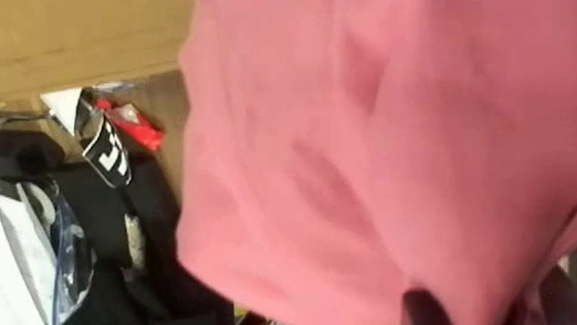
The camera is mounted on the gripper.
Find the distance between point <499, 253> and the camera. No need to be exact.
15 centimetres
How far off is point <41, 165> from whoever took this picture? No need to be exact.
89 centimetres
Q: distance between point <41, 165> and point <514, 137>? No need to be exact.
80 centimetres
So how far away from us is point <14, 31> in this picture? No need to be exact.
38 centimetres
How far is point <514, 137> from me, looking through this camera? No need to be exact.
15 centimetres
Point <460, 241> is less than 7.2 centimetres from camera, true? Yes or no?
no
